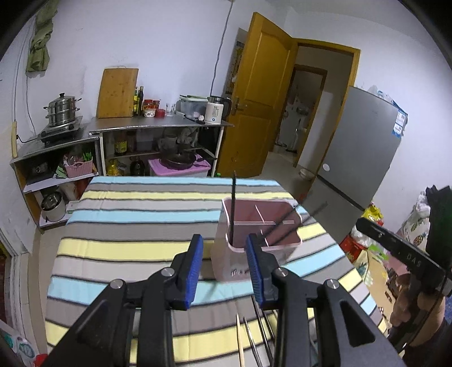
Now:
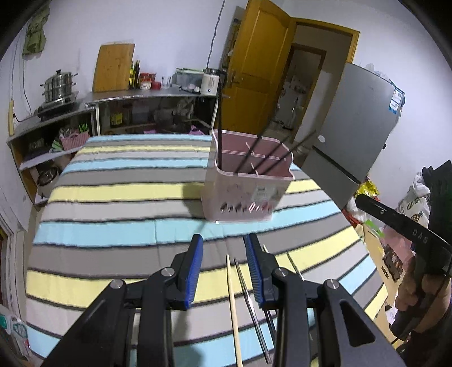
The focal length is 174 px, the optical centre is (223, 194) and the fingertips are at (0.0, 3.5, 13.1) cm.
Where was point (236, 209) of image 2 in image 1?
[245, 272]
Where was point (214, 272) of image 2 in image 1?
[225, 330]
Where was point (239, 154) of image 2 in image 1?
[250, 225]
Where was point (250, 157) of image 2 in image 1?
[260, 226]
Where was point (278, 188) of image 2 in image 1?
[285, 252]
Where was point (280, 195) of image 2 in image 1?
[288, 255]
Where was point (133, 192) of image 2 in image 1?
[144, 252]
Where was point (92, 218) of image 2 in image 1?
[104, 279]
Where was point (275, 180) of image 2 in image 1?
[284, 249]
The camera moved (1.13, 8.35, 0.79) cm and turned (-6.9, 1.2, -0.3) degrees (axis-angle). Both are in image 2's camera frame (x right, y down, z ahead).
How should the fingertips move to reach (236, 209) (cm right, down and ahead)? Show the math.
In image 1: (245, 272)
Lens distortion: too large to triangulate
Depth ≈ 31.5 cm
Right of the camera ≈ 2.3 cm
Down from the camera ≈ 2.9 cm
From the fingertips = (right, down, depth) - fingertips = (2.3, 2.9, 31.5) - (0.0, 3.5, 13.1) = (2.3, -0.6, 18.4) cm
Is that point where the fingertips would close? no
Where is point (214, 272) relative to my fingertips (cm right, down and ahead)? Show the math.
In image 1: (225, 330)
Lens distortion: too large to triangulate
Depth ≈ 24.6 cm
Right of the camera ≈ -1.3 cm
Down from the camera ≈ 11.9 cm
From the fingertips = (right, down, depth) - fingertips = (-1.3, 11.9, 24.6) - (0.0, 3.5, 13.1) = (-1.3, 8.4, 11.5) cm
Is that point where the fingertips would close? no
